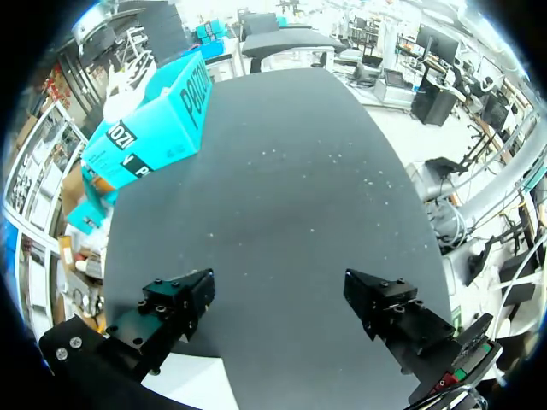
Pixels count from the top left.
In this image, the depth of the point at <266, 125> is roughly 366 millimeters.
Comparing the point at <364, 172> with the point at <324, 72>, the object at greater depth is the point at <324, 72>.
Straight-line distance, the point at <186, 327> to the point at <266, 125>: 386 millimeters.
Measured point to point, the point at <307, 179> and the point at <249, 84> are 425 millimeters apart.
Relative to the camera, the point at <307, 179> sits at a depth of 294 millimeters.
From the camera's viewpoint, the farther of the point at <249, 84> and the point at <326, 203> is the point at <249, 84>.
The estimated depth of the point at <186, 327> from the camera is 63 millimeters.
Measured in 3D, the distance from the point at <364, 172> to the point at <326, 203> is 99 millimeters.
